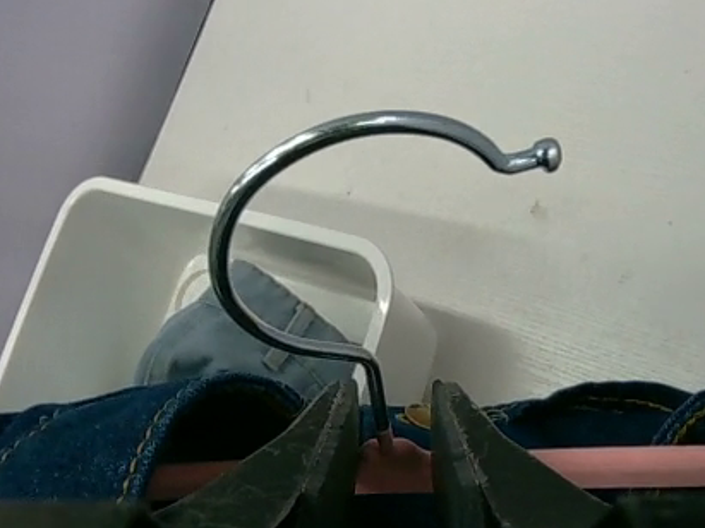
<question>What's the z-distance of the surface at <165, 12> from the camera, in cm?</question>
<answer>Around 88.9 centimetres</answer>
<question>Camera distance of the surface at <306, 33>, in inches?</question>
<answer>Around 30.7 inches</answer>
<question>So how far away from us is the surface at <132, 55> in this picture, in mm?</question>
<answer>Around 862 millimetres</answer>
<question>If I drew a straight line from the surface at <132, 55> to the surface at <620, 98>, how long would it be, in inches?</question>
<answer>Around 23.1 inches</answer>
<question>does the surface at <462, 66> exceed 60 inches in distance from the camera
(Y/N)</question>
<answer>N</answer>
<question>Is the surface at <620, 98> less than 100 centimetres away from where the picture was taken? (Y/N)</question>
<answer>Y</answer>
